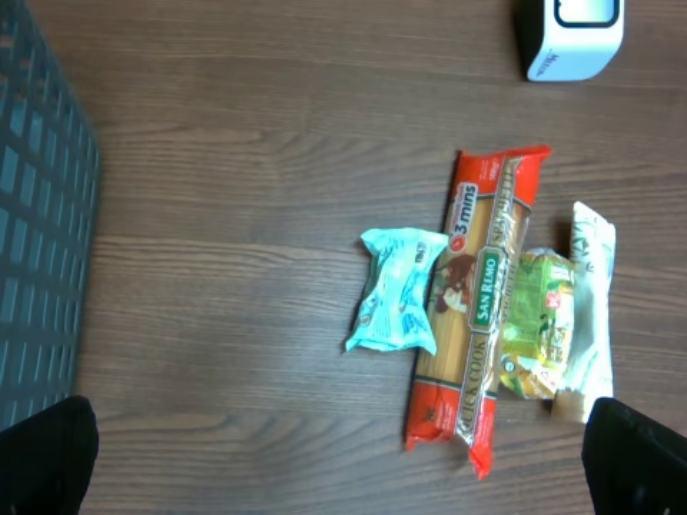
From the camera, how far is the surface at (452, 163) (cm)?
It's 50.5 cm away.
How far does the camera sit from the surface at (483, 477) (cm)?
39.7 cm from the camera.
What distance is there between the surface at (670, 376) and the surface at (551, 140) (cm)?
approx 27.8 cm
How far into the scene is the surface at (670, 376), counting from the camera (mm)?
Somewhere near 480 mm.
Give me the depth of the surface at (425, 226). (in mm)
I'd say 484 mm.
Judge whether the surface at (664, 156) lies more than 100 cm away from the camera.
no
